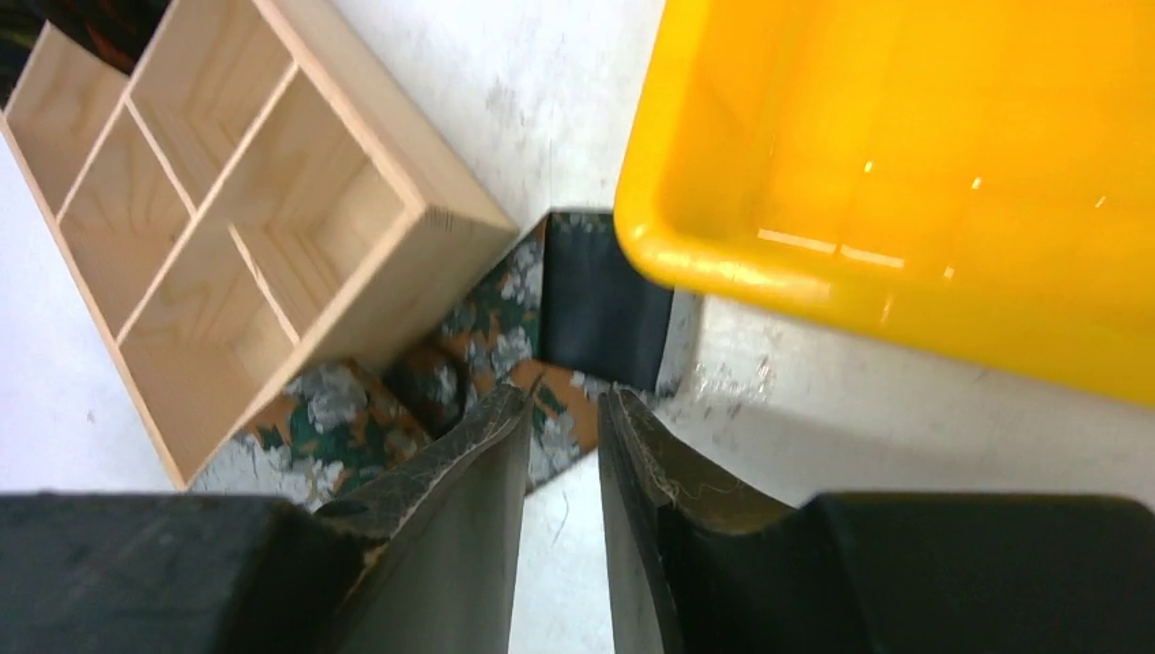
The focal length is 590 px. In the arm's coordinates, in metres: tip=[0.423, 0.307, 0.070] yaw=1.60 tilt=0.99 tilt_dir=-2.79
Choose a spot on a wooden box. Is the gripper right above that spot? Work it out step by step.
Wooden box: pixel (278, 225)
Spot straight below the gripper: (639, 385)
Offset right in the image ≈ -0.150 m
Offset up in the image ≈ 0.064 m
Image right, in the arm's axes = (cos(yaw), sin(yaw)) = (cos(1.60), sin(1.60)) = (-0.029, 1.000)
Image up, in the arm's axes = (-sin(yaw), cos(yaw)) = (-1.000, -0.029)
Move = offset right × image right + offset up × image up = -0.150 × (-0.029, 1.000) + 0.064 × (-1.000, -0.029) = (-0.060, -0.152) m
Target = tip + move = (0.423, 0.307) + (-0.060, -0.152) = (0.363, 0.155) m
Distance to move = √((-0.060)² + (-0.152)²) = 0.163 m
Lined up (within 0.02 m)? 0.163 ≥ 0.02, so no
